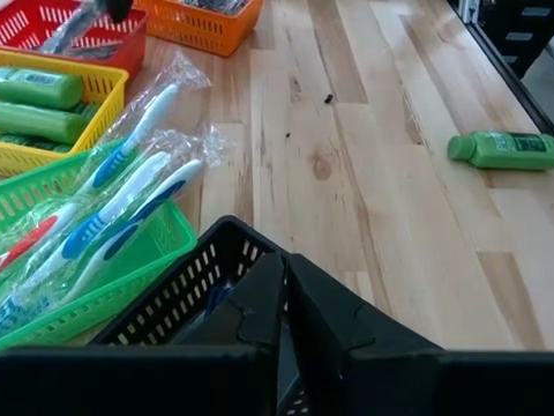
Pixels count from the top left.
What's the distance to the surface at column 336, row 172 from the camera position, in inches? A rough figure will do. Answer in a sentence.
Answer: The surface at column 336, row 172 appears at a camera distance of 14 in.
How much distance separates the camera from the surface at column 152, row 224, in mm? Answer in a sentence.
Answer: In this image, the depth of the surface at column 152, row 224 is roughly 281 mm.
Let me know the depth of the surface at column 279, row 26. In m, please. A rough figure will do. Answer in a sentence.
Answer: From the lens, the surface at column 279, row 26 is about 0.53 m away.
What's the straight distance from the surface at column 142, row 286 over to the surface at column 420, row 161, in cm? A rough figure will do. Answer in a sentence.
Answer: A string stretched from the surface at column 142, row 286 to the surface at column 420, row 161 would measure 29 cm.
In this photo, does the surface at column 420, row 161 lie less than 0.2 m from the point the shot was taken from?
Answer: no
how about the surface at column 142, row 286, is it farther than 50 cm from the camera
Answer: no
